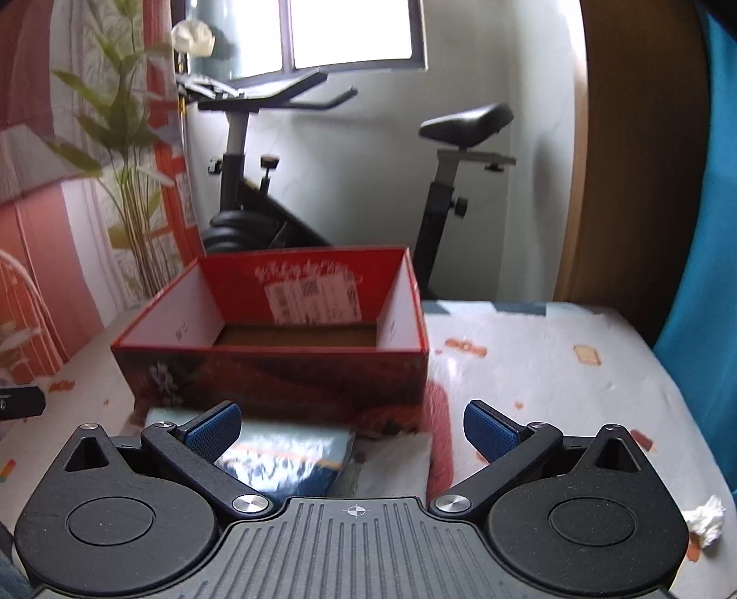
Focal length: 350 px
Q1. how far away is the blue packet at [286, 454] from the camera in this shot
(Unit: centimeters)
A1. 22.3 centimeters

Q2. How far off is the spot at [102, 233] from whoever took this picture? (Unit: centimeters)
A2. 53.1 centimeters

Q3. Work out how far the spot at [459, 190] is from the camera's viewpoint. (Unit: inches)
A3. 41.1 inches

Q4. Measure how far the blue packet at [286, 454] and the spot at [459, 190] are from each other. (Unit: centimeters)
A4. 105.4 centimeters

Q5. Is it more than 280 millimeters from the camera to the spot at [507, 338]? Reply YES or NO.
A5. YES

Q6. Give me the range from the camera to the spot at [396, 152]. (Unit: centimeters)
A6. 101.6 centimeters

